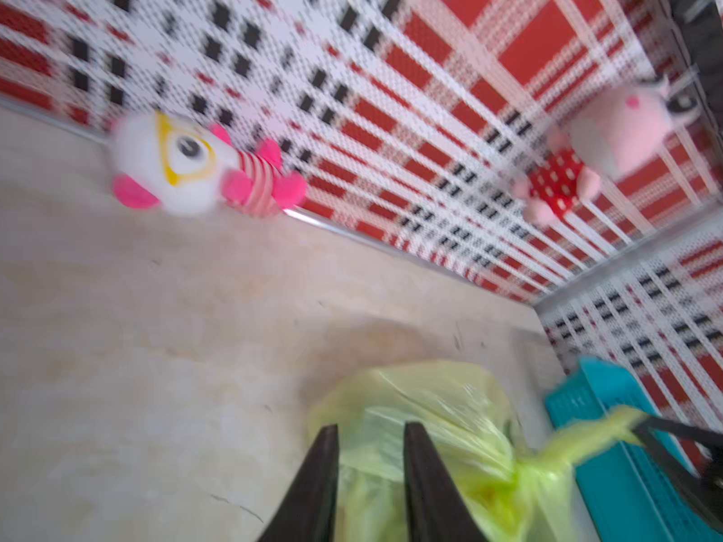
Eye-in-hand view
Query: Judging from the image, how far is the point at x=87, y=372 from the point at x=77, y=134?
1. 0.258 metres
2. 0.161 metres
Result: 1.
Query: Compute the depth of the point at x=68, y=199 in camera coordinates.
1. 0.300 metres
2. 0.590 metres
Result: 1.
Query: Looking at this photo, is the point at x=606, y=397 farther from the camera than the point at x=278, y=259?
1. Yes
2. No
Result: 1.
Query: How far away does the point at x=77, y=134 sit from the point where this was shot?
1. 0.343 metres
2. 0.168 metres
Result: 1.
